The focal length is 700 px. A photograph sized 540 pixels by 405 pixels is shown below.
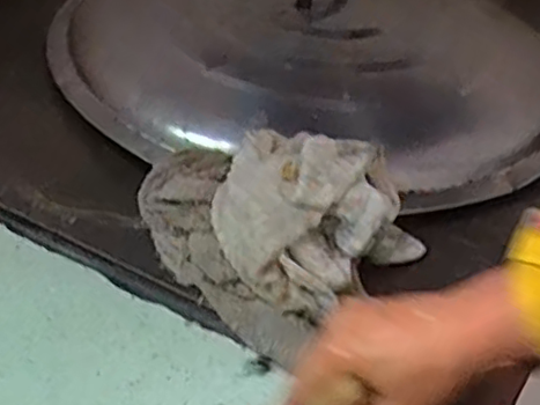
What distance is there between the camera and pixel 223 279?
63.5 centimetres

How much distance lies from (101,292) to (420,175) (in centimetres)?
35.6

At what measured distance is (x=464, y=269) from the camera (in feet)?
2.345

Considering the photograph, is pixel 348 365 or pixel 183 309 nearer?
pixel 348 365

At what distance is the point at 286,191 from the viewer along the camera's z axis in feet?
2.109

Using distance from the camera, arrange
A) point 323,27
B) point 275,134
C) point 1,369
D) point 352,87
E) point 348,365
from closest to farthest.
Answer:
point 348,365 < point 1,369 < point 275,134 < point 352,87 < point 323,27

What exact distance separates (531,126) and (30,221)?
1.920 ft

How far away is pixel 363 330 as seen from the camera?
0.401m

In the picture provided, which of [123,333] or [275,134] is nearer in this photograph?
[123,333]

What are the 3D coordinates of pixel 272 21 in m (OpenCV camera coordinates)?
(0.003, -0.230, 0.892)

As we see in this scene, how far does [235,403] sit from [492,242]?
327 mm

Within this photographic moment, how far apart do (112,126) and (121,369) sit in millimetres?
300

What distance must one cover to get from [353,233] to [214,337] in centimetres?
15.9

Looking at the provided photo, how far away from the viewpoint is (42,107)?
2.779 feet

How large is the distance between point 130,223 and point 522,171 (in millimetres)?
437

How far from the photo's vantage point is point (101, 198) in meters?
0.732

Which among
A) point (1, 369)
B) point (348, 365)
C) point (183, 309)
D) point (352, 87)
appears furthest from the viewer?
point (352, 87)

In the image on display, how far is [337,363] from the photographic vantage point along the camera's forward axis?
39.5 cm

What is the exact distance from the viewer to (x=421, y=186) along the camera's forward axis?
0.756 metres

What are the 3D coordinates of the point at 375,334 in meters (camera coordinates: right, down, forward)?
(0.059, 0.074, 0.397)

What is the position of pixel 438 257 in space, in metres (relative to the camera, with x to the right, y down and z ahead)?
(0.170, 0.055, 0.712)

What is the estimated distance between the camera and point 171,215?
0.682 meters

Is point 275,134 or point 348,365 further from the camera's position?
point 275,134
